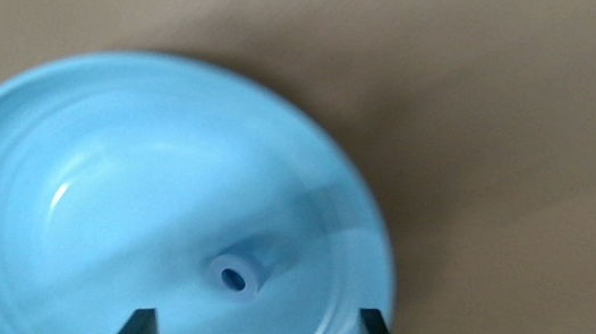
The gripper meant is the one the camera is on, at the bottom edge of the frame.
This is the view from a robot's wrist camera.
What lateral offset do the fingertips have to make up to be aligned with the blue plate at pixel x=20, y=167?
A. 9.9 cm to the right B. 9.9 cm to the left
B

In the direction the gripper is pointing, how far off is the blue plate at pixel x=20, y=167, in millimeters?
21 mm

